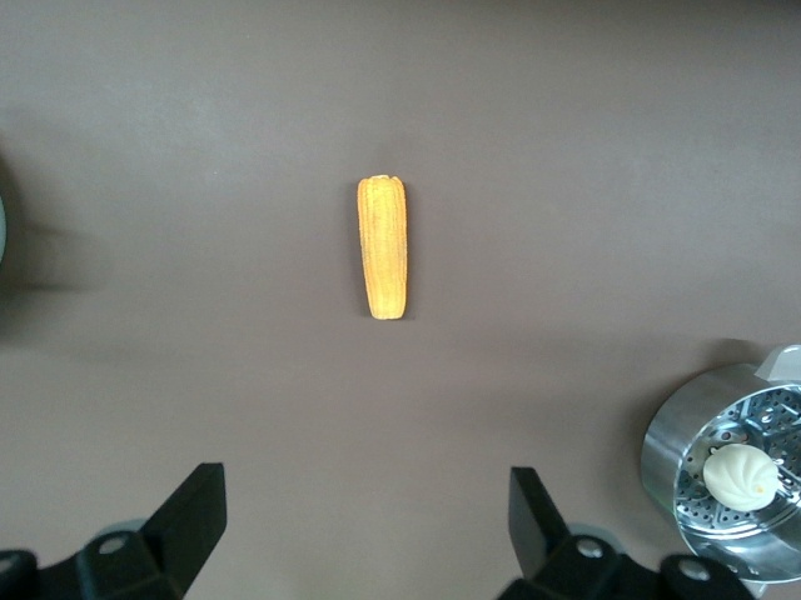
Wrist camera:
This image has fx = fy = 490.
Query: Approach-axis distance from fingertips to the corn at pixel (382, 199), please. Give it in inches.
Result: Approximately 13.7 inches.
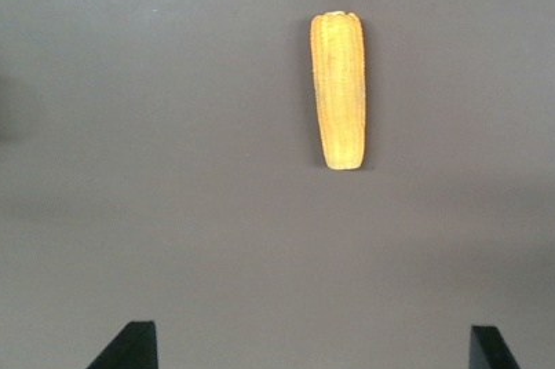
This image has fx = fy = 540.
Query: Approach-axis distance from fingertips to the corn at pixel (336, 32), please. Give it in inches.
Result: Approximately 13.8 inches.
